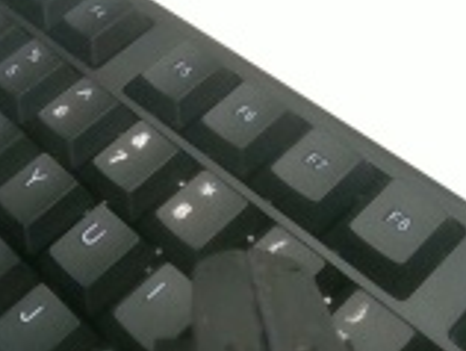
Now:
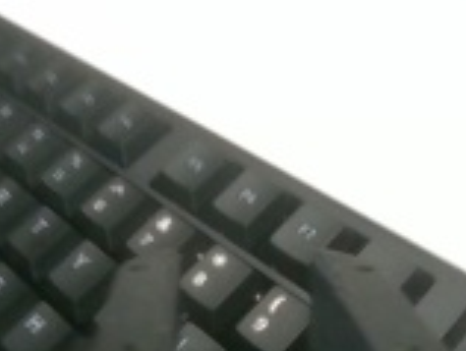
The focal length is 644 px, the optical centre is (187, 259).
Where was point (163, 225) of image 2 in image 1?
[140, 141]
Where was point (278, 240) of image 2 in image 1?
[281, 170]
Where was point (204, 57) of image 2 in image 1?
out of view
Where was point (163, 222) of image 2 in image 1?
[140, 138]
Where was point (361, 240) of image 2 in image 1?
[381, 178]
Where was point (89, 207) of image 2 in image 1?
[48, 113]
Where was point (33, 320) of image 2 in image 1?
out of view
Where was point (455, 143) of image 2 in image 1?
out of view
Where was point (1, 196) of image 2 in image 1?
out of view
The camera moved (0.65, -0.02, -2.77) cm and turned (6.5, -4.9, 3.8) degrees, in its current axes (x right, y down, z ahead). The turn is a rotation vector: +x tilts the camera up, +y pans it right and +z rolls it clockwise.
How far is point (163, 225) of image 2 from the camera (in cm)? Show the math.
Same point in image 1: (140, 141)
Lens distortion: small
Corrected for the turn = (140, 141) rotated by (-6.5, 4.9, -3.8) degrees = (190, 217)
Shift in x = 190 - 163 = 27 px
Pixels from centre = 190 - 187 = 3 px
Depth = (focal length · move right - pixels from centre · move ahead) / shift = (644 · 0.65 - 3 · (-2.77)) / 27 = (418.6 - (-8.31)) / 27 = 426.91 / 27 = 15.8 cm
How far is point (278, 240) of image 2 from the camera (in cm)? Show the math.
Same point in image 1: (281, 170)
Lens distortion: small
Corrected for the turn = (281, 170) rotated by (-6.5, 4.9, -3.8) degrees = (333, 235)
Shift in x = 333 - 278 = 55 px
Pixels from centre = 333 - 187 = 146 px
Depth = (focal length · move right - pixels from centre · move ahead) / shift = (644 · 0.65 - 146 · (-2.77)) / 55 = (418.6 - (-404.42)) / 55 = 823.02 / 55 = 15.0 cm
